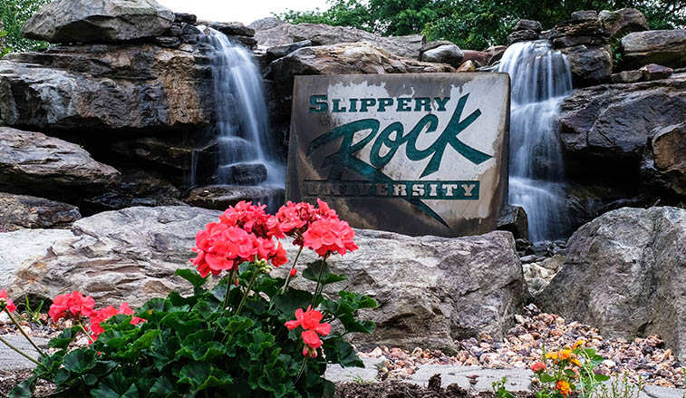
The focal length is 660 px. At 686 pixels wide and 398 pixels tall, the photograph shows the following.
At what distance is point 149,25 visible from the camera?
375 inches

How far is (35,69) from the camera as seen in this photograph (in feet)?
29.3

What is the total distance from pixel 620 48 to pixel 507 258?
864 cm

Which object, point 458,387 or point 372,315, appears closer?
point 458,387

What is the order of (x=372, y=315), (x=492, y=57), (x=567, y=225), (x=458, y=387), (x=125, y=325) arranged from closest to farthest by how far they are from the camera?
(x=125, y=325) < (x=458, y=387) < (x=372, y=315) < (x=567, y=225) < (x=492, y=57)

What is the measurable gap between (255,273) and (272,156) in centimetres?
914

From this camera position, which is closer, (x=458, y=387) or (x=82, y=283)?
(x=458, y=387)

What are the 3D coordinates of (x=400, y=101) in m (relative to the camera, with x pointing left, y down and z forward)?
(-0.50, -0.84, 5.70)

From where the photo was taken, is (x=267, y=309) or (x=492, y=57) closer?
(x=267, y=309)

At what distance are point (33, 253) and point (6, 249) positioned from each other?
23cm

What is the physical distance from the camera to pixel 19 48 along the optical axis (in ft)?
77.7

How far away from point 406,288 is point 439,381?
149 centimetres

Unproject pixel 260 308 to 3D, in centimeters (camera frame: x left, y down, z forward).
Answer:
(23, 30, 183)

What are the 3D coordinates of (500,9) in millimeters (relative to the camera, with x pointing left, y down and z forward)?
(-3856, -4631, 16188)

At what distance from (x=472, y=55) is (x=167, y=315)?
1286 centimetres

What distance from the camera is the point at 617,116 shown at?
870 centimetres

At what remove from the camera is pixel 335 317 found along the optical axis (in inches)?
73.0

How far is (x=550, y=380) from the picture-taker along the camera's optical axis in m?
1.97

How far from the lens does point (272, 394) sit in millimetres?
1716

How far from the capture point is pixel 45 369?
1725mm

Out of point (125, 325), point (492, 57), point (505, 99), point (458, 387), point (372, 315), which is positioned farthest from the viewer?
point (492, 57)

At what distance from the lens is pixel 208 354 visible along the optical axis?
1.58 meters

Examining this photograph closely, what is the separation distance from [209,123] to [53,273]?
5.98m
